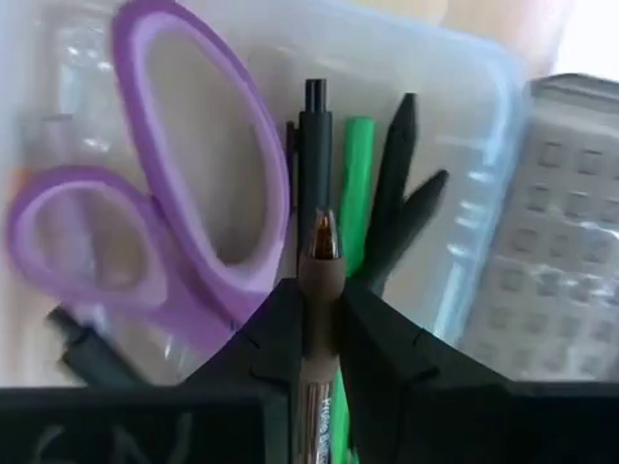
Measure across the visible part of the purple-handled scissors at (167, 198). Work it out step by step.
Physical size: about 8.0 cm
Opposite edges: (109, 305), (241, 65)
Apparent size = sqrt((241 - 109)^2 + (305 - 65)^2) = 274 px
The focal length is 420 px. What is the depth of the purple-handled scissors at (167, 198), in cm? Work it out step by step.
Depth = focal length * physical size / apparent size = 420 * 8.0 / 274 = 12.3 cm
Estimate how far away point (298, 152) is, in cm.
13.0
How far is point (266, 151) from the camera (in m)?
0.130
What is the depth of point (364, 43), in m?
0.137
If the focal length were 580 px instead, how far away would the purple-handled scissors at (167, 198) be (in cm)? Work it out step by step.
Depth = focal length * physical size / apparent size = 580 * 8.0 / 274 = 16.9 cm
